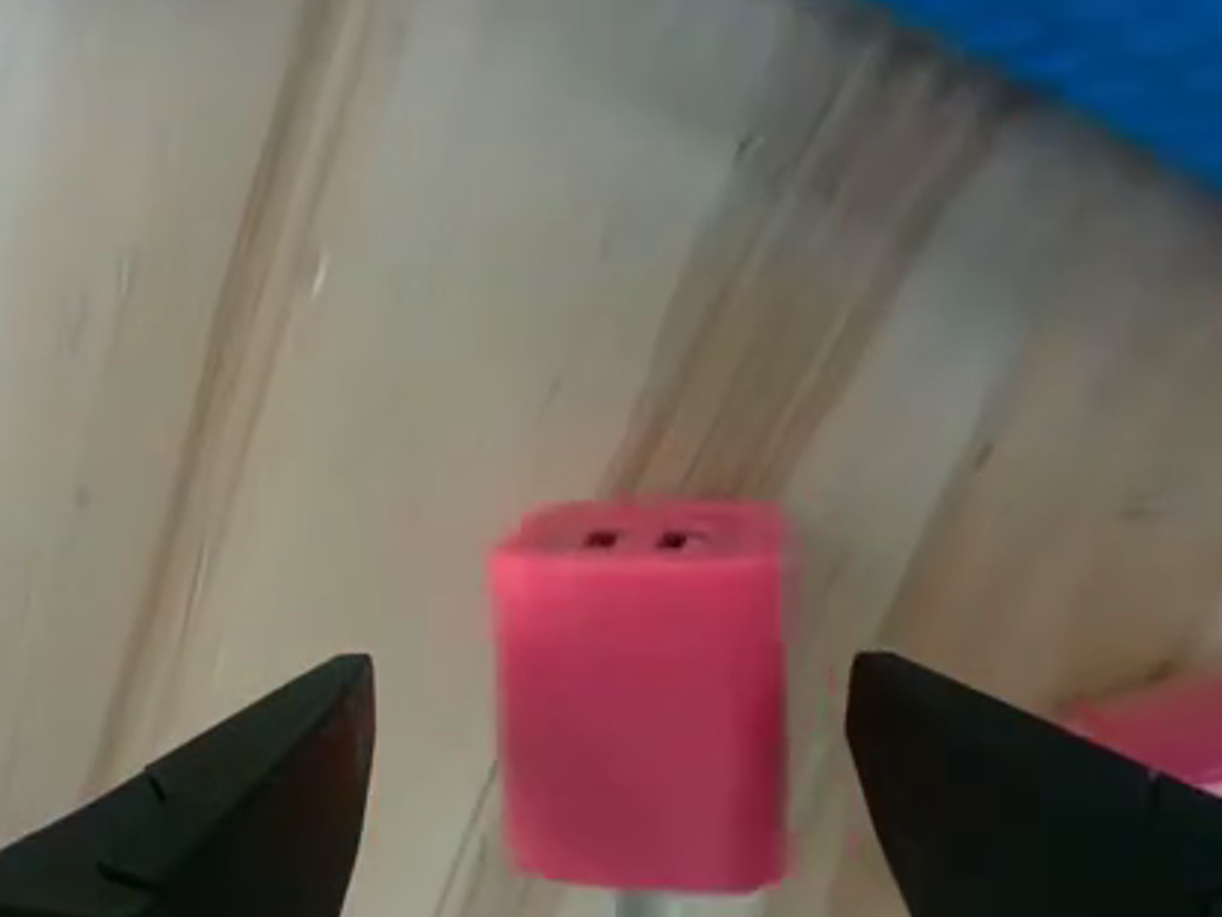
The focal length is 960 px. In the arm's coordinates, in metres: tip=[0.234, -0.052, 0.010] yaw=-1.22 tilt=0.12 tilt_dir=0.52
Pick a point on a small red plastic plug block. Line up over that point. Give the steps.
Small red plastic plug block: at (643, 690)
Where the gripper would land: (618, 687)
Offset right in the picture ≈ 0.002 m
Offset up in the picture ≈ 0.002 m
Picture right, in the arm's axes = (cos(yaw), sin(yaw)) = (cos(-1.22), sin(-1.22)) = (0.344, -0.939)
Picture up, in the arm's axes = (-sin(yaw), cos(yaw)) = (0.939, 0.344)
Move = offset right · picture right + offset up · picture up = 0.002 · (0.344, -0.939) + 0.002 · (0.939, 0.344) = (0.003, -0.001) m
Goal = tip + move = (0.234, -0.052) + (0.003, -0.001) = (0.237, -0.053) m
Distance to move = √(0.003² + (-0.001)²) = 0.003 m
Lined up already (within 0.02 m)? 0.003 < 0.02, so yes
